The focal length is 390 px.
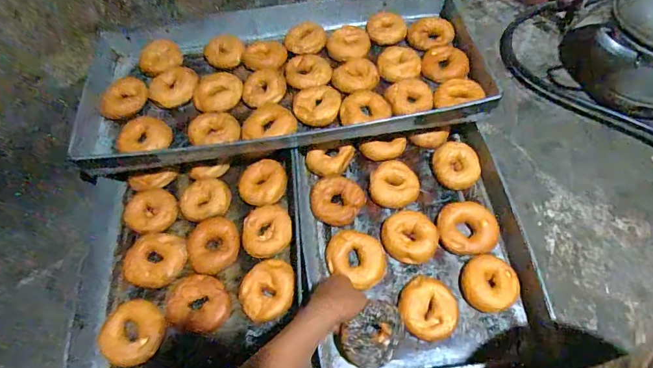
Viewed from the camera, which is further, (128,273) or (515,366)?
(128,273)

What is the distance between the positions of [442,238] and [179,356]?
1.599 ft

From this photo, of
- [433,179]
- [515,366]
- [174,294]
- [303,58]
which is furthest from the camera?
[303,58]

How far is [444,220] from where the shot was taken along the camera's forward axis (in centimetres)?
70.2

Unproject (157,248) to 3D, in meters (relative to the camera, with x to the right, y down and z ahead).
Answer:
(-0.307, 0.117, 0.719)

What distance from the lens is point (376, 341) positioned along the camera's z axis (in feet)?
1.975

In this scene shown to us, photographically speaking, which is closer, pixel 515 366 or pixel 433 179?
pixel 515 366

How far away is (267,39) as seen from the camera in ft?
2.915

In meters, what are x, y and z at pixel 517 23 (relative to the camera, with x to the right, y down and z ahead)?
(0.499, -0.419, 0.997)

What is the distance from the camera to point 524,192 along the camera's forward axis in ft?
2.442

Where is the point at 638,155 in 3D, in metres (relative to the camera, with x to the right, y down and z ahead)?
(0.625, -0.058, 0.764)

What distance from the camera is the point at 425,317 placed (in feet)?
2.077

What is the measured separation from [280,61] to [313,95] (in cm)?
13.3

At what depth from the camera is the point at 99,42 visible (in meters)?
0.902

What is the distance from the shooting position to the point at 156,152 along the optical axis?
0.794 meters

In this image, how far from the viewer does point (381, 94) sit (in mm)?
783

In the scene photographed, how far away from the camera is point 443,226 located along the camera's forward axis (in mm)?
701

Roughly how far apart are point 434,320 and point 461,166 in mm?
304

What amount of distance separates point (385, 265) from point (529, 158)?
36.9cm

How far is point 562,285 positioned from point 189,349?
2.104 feet

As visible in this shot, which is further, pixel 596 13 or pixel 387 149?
pixel 596 13

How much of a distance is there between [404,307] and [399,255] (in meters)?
0.094

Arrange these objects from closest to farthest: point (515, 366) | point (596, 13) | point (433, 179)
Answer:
point (515, 366), point (433, 179), point (596, 13)
